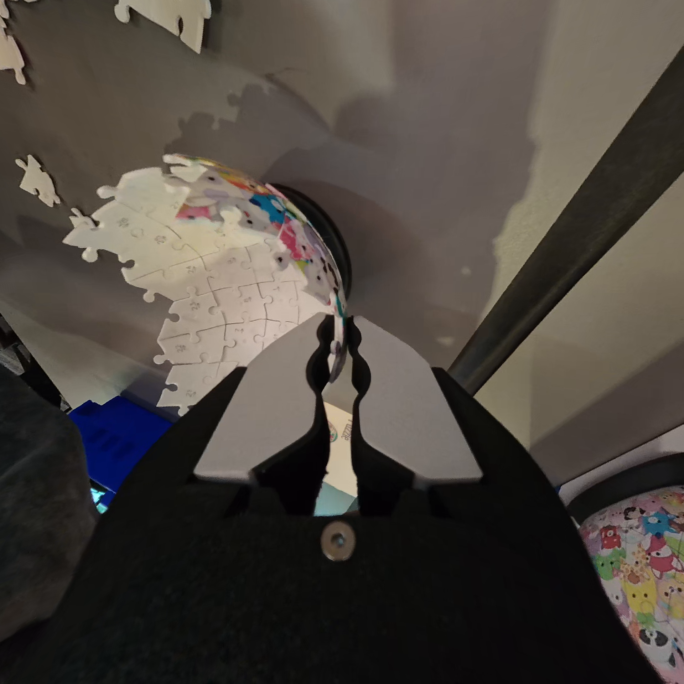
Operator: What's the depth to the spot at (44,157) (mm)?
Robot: 205 millimeters.
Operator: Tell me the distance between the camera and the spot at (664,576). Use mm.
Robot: 126 millimeters.
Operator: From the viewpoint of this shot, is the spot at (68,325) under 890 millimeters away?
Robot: Yes.
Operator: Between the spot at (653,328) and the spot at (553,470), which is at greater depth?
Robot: The spot at (553,470).
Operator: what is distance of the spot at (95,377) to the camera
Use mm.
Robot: 436 millimeters.
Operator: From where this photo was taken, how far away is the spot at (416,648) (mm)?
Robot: 39 millimeters.
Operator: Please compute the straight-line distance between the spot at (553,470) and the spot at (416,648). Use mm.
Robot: 216 millimeters.
